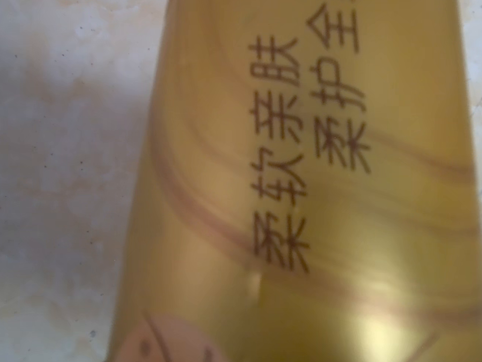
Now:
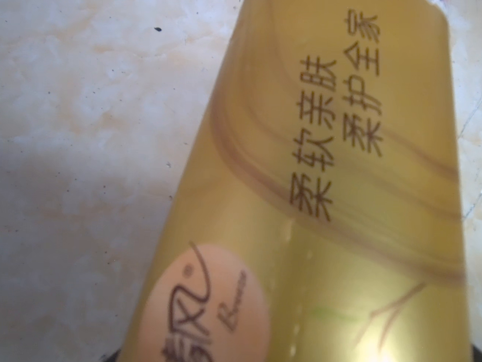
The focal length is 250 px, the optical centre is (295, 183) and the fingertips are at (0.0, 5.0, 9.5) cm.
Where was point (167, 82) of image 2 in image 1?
[141, 41]
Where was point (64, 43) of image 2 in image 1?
out of view
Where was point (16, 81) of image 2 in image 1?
out of view
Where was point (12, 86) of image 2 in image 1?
out of view
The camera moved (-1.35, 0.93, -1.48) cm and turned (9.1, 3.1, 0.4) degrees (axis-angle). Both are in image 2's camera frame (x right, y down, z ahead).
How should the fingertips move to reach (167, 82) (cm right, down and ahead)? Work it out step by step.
Match in image 1: (141, 41)
Lens distortion: small
Corrected for the turn = (141, 41) rotated by (-9.1, -3.1, -0.4) degrees = (133, 87)
Shift in x = 133 - 167 = -34 px
Pixels from centre = 133 - 295 = -162 px
Depth = (focal length · move right - pixels from centre · move ahead) / shift = (250 · (-1.35) - (-162) · (-1.48)) / (-34) = (-337.5 - 239.76) / (-34) = -577.26 / (-34) = 17.0 cm
Right of the camera ≈ -8.8 cm
Down from the camera ≈ -6.4 cm
Offset = (right, down, depth) - fingertips = (-8.8, -6.4, 17.0) - (0.0, 5.0, 9.5) = (-8.8, -11.4, 7.5) cm
Would the fingertips close on that exact spot? no
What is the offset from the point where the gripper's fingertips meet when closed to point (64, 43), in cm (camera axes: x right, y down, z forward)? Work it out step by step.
Match in image 1: out of view, so can't triangulate
Depth by eye ≈ 17.6 cm
Right of the camera ≈ -16.4 cm
Down from the camera ≈ -9.2 cm
Offset = (right, down, depth) - fingertips = (-16.4, -9.2, 17.6) - (0.0, 5.0, 9.5) = (-16.4, -14.2, 8.1) cm
Would the fingertips close on that exact spot? no
